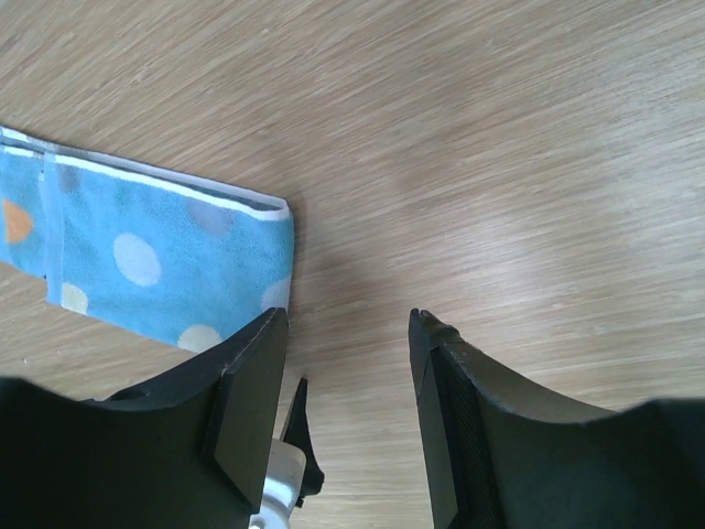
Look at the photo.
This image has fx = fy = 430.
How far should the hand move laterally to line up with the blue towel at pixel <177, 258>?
Left by 12.9 centimetres

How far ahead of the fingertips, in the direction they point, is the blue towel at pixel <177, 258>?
12.6 centimetres

